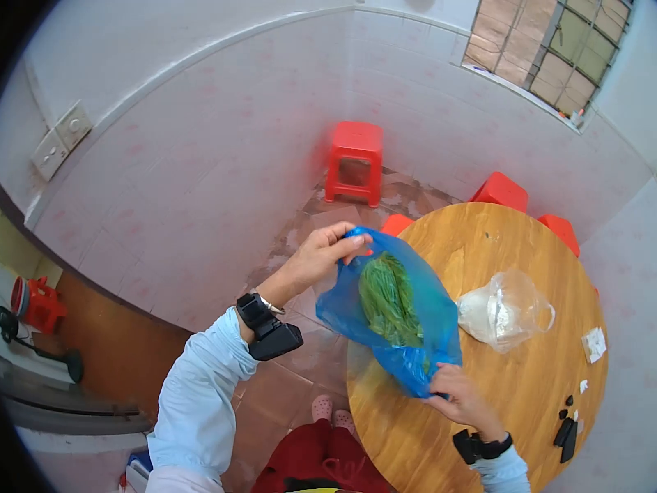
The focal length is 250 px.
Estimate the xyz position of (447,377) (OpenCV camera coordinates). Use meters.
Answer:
(0.173, 0.198, 0.309)

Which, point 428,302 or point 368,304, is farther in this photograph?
point 368,304

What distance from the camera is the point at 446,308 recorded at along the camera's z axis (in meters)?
0.470

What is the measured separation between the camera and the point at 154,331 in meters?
0.819

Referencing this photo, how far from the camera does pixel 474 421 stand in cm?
25.8

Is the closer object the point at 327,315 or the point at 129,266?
the point at 327,315

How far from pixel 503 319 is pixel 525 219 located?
0.537 meters

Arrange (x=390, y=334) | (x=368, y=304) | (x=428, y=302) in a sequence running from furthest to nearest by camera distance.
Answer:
(x=368, y=304) > (x=390, y=334) > (x=428, y=302)

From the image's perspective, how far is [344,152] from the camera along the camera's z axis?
1.397 metres

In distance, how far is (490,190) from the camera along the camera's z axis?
1.201 meters

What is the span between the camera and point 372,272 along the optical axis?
2.048 feet

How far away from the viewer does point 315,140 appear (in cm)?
145.6

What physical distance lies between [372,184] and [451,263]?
931 mm

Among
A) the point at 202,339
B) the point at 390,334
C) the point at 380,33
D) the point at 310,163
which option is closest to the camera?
the point at 202,339

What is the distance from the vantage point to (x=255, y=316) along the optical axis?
0.293 meters

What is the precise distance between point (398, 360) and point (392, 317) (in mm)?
263

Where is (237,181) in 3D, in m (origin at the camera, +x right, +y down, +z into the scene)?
(-0.393, -0.275, 1.015)

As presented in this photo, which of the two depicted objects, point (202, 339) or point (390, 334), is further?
point (390, 334)

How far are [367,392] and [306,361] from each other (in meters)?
0.709

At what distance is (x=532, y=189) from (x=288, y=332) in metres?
1.754

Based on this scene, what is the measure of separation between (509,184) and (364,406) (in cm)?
149.5

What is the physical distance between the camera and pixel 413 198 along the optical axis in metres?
1.732

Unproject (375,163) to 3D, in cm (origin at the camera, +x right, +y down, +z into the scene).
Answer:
(26.5, -48.5, 139.7)
